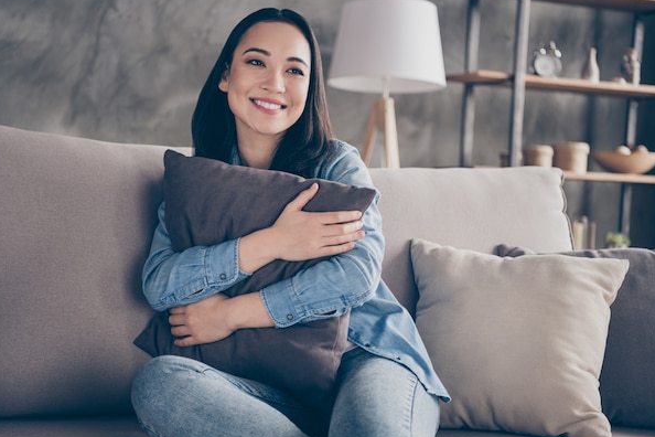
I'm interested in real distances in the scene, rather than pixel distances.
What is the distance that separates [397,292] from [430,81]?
1.48 metres

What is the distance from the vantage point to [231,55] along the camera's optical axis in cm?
168

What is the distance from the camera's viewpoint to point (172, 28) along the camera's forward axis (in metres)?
3.45

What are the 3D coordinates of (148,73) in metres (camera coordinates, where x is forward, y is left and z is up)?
(3.43, 0.78, 0.63)

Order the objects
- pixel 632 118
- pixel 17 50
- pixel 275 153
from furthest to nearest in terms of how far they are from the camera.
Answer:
pixel 632 118 → pixel 17 50 → pixel 275 153

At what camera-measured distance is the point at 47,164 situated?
5.01 ft

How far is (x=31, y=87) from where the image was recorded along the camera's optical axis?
3284mm

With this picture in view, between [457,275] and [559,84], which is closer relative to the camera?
[457,275]

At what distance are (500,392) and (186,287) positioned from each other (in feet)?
2.04

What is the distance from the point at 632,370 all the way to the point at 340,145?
2.45ft

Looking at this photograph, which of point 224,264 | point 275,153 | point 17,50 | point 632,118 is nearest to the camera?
point 224,264

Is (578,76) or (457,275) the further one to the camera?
(578,76)

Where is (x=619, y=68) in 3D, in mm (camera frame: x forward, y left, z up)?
(4006, -1475, 756)

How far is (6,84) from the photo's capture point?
10.6ft

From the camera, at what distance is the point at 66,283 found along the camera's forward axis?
147 centimetres

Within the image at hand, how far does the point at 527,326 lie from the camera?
5.06 ft

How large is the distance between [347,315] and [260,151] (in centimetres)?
45

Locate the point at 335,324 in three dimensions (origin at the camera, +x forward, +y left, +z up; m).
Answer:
(1.41, -0.01, -0.19)

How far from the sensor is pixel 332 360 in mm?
1396

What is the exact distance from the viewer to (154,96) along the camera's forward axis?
3457mm

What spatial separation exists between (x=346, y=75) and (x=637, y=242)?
6.70 ft

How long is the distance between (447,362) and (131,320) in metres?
0.62

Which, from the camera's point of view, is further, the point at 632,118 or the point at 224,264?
the point at 632,118
